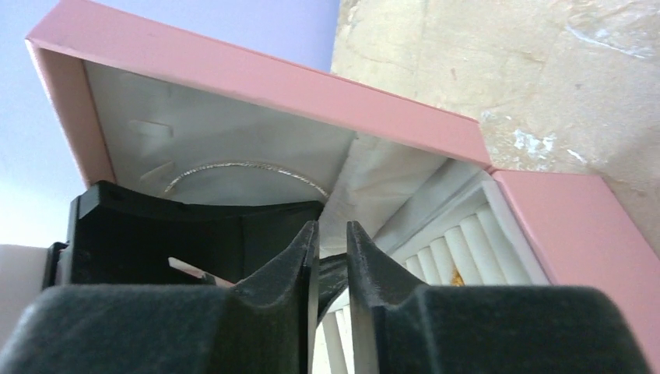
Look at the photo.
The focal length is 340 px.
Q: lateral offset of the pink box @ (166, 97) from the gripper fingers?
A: left 6.9 cm
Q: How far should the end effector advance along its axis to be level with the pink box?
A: 3.6 cm
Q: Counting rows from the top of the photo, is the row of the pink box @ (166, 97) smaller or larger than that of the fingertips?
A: smaller
